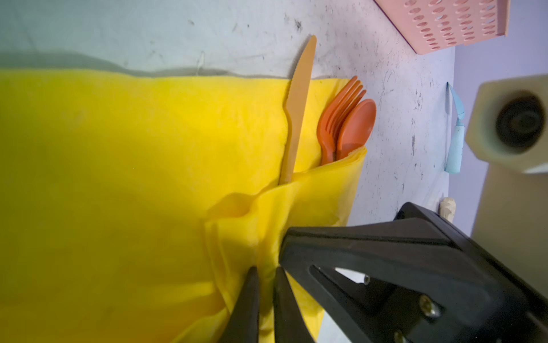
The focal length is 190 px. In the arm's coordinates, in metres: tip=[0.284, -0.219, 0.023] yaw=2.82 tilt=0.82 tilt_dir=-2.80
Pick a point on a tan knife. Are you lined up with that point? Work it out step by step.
Tan knife: at (297, 103)
Going straight down, the gripper lands at: (258, 274)
Gap right in the image ≈ 0.023 m
Gap up in the image ≈ 0.085 m
Image right, in the arm's axes = (cos(yaw), sin(yaw)) = (cos(2.82), sin(2.82)) = (-0.949, 0.316)
Image up, in the arm's axes = (-sin(yaw), cos(yaw)) = (-0.316, -0.949)
Move = gap right × image right + gap up × image up = 0.023 × (-0.949, 0.316) + 0.085 × (-0.316, -0.949) = (-0.049, -0.073) m
Goal = tip + move = (0.284, -0.219) + (-0.049, -0.073) = (0.235, -0.292) m
Distance to move = √((-0.049)² + (-0.073)²) = 0.088 m
Lined up (within 0.02 m)? 0.088 ≥ 0.02, so no
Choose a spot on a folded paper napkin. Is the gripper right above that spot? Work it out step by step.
Folded paper napkin: at (118, 178)
Going straight down, the gripper lands at: (258, 274)
Gap right in the image ≈ -0.057 m
Gap up in the image ≈ 0.047 m
Image right, in the arm's axes = (cos(yaw), sin(yaw)) = (cos(2.82), sin(2.82)) = (-0.949, 0.316)
Image up, in the arm's axes = (-sin(yaw), cos(yaw)) = (-0.316, -0.949)
Move = gap right × image right + gap up × image up = -0.057 × (-0.949, 0.316) + 0.047 × (-0.316, -0.949) = (0.039, -0.063) m
Goal = tip + move = (0.284, -0.219) + (0.039, -0.063) = (0.323, -0.282) m
Distance to move = √(0.039² + (-0.063)²) = 0.074 m
Lined up (within 0.02 m)? 0.074 ≥ 0.02, so no
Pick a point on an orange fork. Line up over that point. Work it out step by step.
Orange fork: at (334, 119)
Going straight down, the gripper lands at: (258, 274)
Gap right in the image ≈ 0.062 m
Gap up in the image ≈ 0.083 m
Image right, in the arm's axes = (cos(yaw), sin(yaw)) = (cos(2.82), sin(2.82)) = (-0.949, 0.316)
Image up, in the arm's axes = (-sin(yaw), cos(yaw)) = (-0.316, -0.949)
Move = gap right × image right + gap up × image up = 0.062 × (-0.949, 0.316) + 0.083 × (-0.316, -0.949) = (-0.085, -0.059) m
Goal = tip + move = (0.284, -0.219) + (-0.085, -0.059) = (0.199, -0.278) m
Distance to move = √((-0.085)² + (-0.059)²) = 0.103 m
Already lined up (within 0.02 m)? 0.103 ≥ 0.02, so no
